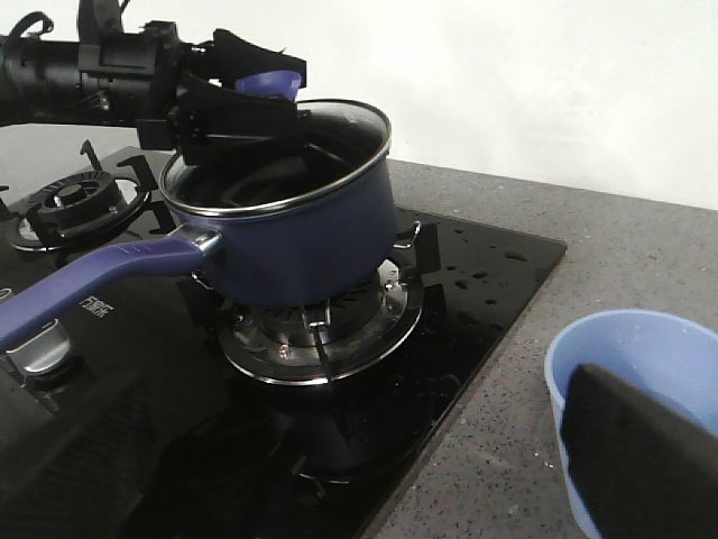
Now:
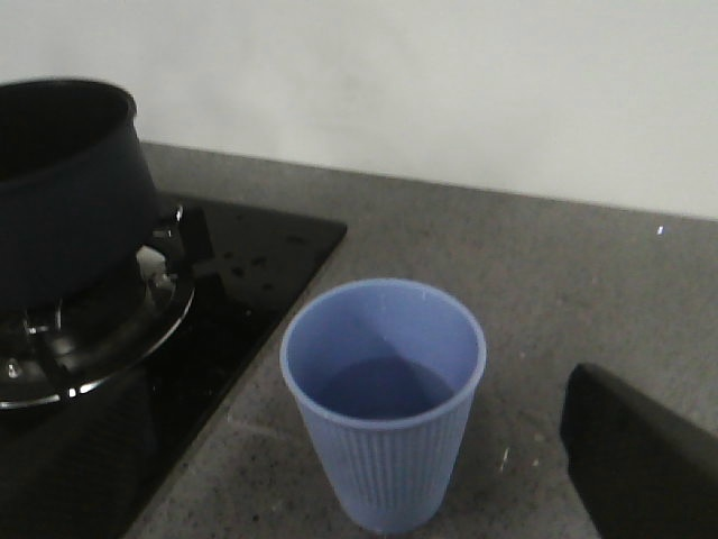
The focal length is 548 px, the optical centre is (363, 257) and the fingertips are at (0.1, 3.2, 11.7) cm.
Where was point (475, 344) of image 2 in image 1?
out of view
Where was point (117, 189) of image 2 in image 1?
[376, 208]
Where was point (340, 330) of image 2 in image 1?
[592, 354]
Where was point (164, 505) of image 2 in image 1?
[412, 490]
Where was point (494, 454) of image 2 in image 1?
out of view
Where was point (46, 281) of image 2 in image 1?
[323, 284]
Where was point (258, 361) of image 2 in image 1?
[485, 372]
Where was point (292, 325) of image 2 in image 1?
[553, 344]
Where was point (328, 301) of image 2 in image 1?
[584, 324]
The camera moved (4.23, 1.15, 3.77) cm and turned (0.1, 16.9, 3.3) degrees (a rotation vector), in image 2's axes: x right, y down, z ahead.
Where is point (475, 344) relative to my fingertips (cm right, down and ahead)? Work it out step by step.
Match in image 1: out of view, so can't triangulate
Estimated depth ≈ 22.2 cm
Right of the camera = (x − centre x) × depth ÷ focal length = (475 − 363) × 22.2 ÷ 548 = 4.5 cm
Down from the camera = (y − centre y) × depth ÷ focal length = (344 − 257) × 22.2 ÷ 548 = 3.5 cm
Offset = (right, down, depth) − fingertips = (4.5, 3.5, 22.2) − (0.1, 3.2, 11.7) = (4.4, 0.3, 10.5) cm
Between the fingers? no
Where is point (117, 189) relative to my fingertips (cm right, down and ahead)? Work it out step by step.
Match in image 1: (376, 208)
Lens distortion: small
With the camera's turn undone = (376, 208) rotated by (-0.1, -16.9, -3.3) degrees = (208, 211)
Disparity in x = 208 − 117 = 91 px
Pixels from centre = 208 − 363 = -155 px
Depth = (focal length × move right − pixels from centre × move ahead) ÷ disparity = (548 × 4.23 − (-155) × 3.77) ÷ 91 = (2318.04 − (-584.35)) ÷ 91 = 2902.39 ÷ 91 = 31.9 cm
Right of the camera = (x − centre x) × depth ÷ focal length = (117 − 363) × 31.9 ÷ 548 = -14.3 cm
Down from the camera = (y − centre y) × depth ÷ focal length = (189 − 257) × 31.9 ÷ 548 = -4.0 cm
Offset = (right, down, depth) − fingertips = (-14.3, -4.0, 31.9) − (0.1, 3.2, 11.7) = (-14.4, -7.2, 20.2) cm
Between the fingers? no
